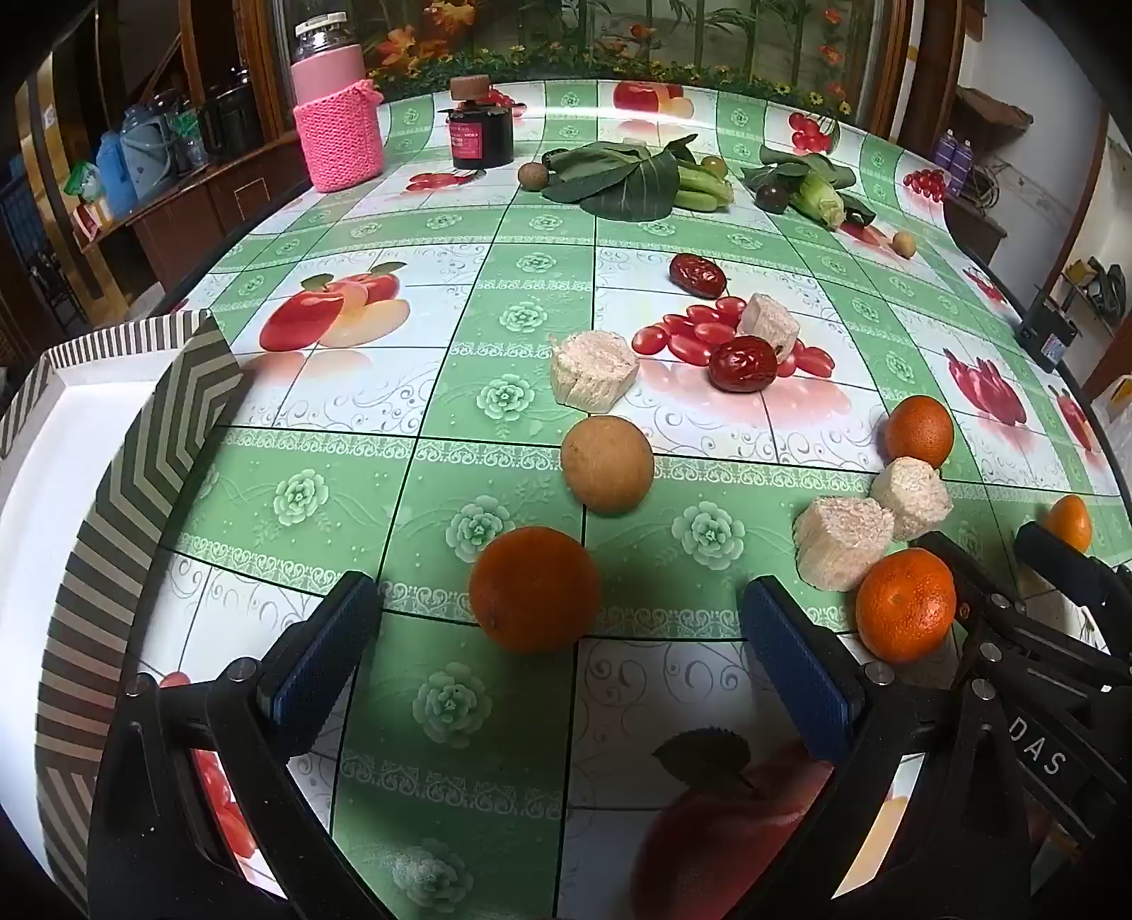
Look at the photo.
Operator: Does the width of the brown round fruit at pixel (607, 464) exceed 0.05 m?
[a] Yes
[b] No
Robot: b
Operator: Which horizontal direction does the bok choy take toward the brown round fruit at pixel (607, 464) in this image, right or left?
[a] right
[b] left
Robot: b
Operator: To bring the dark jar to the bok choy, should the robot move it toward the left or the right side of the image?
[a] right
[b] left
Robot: a
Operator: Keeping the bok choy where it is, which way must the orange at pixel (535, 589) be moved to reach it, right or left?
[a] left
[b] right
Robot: b
